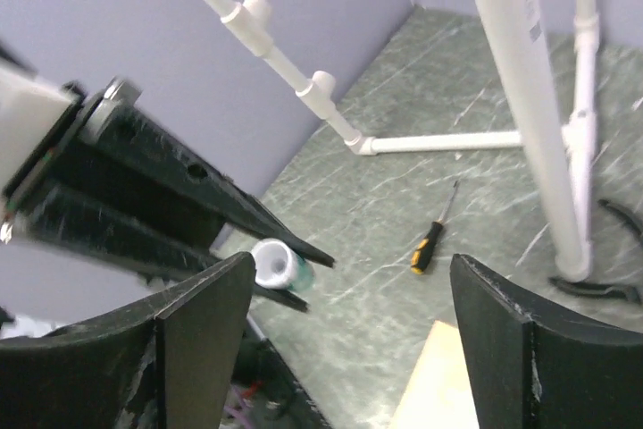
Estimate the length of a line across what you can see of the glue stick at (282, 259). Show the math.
Actual size ≈ 2.0 cm
Edge pixels: (280, 287), (284, 243)
Size in the image = √((284 - 280)² + (287 - 243)²) = 44 px
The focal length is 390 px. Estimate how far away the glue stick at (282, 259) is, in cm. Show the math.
Depth = focal length · actual size / size in the image = 390 · 2.0 / 44 = 17.7 cm
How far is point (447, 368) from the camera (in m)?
0.500
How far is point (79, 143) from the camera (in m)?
0.155
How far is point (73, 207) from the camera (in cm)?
15.1
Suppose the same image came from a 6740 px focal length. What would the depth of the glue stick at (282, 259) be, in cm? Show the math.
Depth = focal length · actual size / size in the image = 6740 · 2.0 / 44 = 306.4 cm
